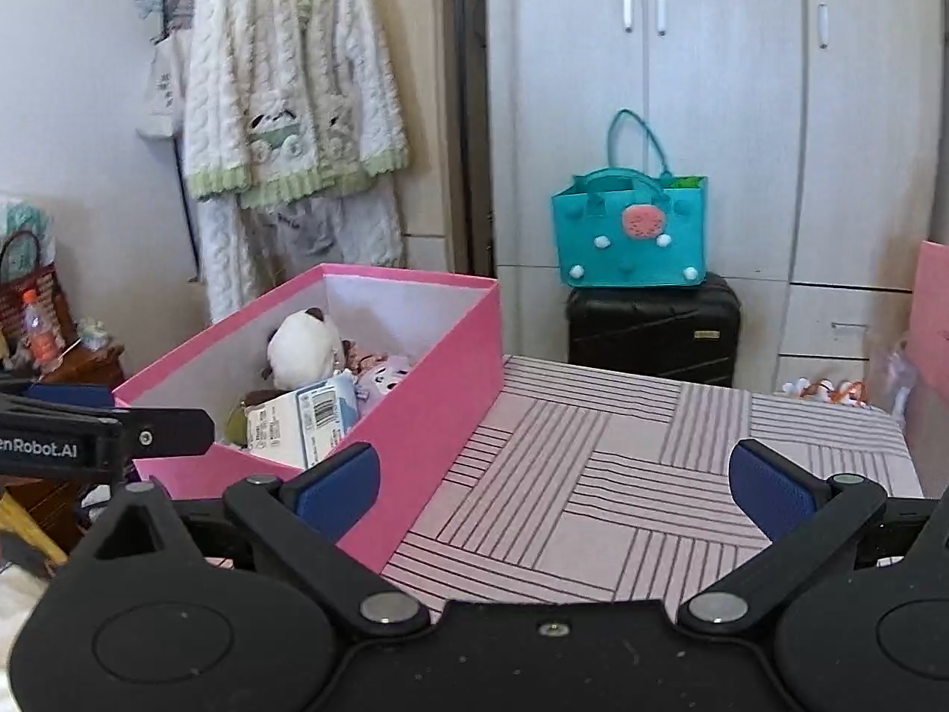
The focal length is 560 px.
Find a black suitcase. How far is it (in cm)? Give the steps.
Location: (653, 328)
Opposite edges: (565, 308), (739, 333)
Span in the image = sqrt((739 - 565)**2 + (333 - 308)**2) = 176 px
Actual span ~ 35.5 cm
Depth = focal length * actual span / span in the image = 560 * 35.5 / 176 = 113.0 cm
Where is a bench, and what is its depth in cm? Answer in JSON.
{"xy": [636, 475], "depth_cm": 42.1}
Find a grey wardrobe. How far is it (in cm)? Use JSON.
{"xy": [711, 27], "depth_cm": 103.8}
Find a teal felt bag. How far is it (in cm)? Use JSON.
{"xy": [628, 229], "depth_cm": 105.2}
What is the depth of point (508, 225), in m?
1.305
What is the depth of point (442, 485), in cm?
41.0
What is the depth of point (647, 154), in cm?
117.8
